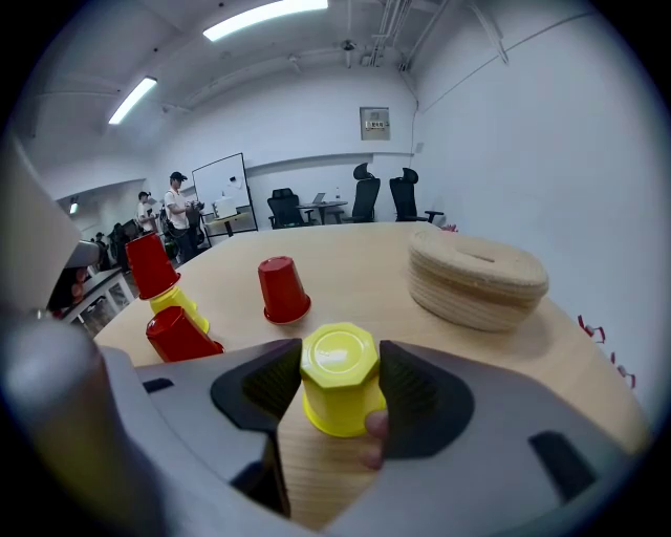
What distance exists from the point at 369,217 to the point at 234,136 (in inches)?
108.50

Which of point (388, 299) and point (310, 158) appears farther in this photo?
point (310, 158)

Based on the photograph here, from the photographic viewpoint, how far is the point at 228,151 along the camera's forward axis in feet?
6.822

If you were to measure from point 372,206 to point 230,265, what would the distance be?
1.536 meters

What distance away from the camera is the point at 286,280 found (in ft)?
0.626

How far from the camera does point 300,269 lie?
0.349 m

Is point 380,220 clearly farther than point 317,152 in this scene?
Yes

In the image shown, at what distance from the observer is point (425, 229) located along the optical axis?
23.91 inches

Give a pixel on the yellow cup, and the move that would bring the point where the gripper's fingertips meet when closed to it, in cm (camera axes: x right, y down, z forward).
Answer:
[338, 378], offset (0.5, 0.8, -3.3)

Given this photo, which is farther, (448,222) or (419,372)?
(448,222)

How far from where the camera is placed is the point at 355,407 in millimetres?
76

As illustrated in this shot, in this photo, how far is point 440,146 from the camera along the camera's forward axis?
149.0 centimetres

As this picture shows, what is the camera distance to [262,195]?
8.353ft

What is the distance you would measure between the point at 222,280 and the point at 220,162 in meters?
3.017

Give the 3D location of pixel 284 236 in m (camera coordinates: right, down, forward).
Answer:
(-0.229, -0.111, 0.612)

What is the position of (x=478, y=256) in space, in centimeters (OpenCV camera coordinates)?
(19.5, -1.1, 18.3)

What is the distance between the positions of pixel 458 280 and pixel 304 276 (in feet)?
0.869

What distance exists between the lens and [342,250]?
43.4 centimetres
